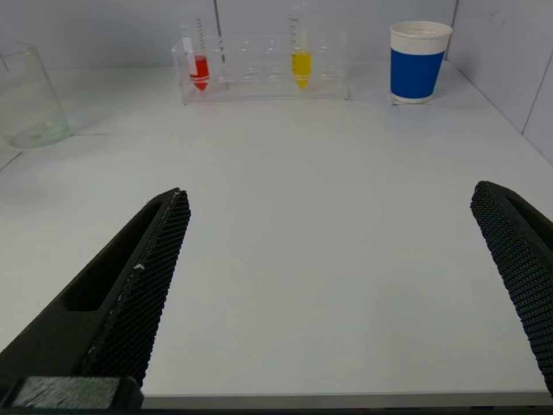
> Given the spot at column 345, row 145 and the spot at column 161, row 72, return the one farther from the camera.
spot at column 161, row 72
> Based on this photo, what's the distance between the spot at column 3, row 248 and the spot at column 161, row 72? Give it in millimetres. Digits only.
427
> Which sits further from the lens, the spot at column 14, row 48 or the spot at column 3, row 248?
spot at column 14, row 48
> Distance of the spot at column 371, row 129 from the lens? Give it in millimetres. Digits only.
461
